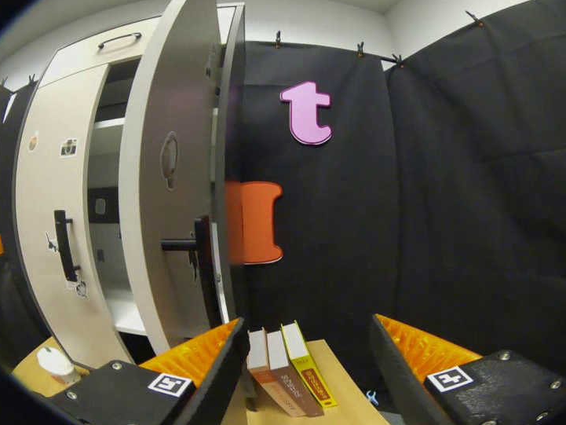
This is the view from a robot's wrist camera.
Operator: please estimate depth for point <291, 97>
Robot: ~63.5 centimeters
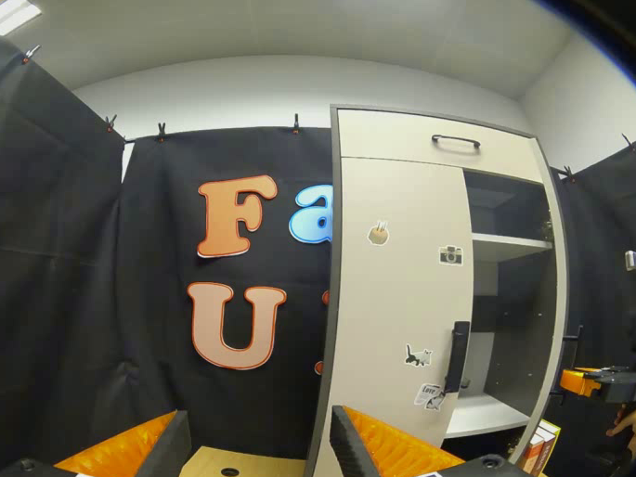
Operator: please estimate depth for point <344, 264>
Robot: ~56.6 centimeters
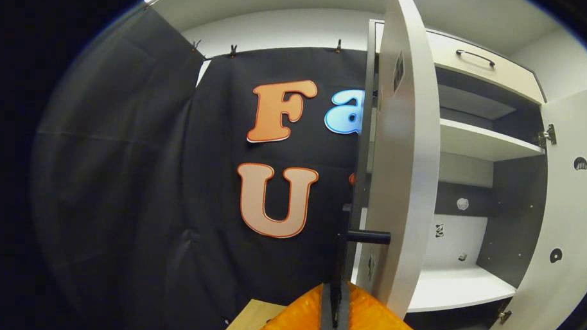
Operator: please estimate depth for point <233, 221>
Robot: ~37.6 centimeters
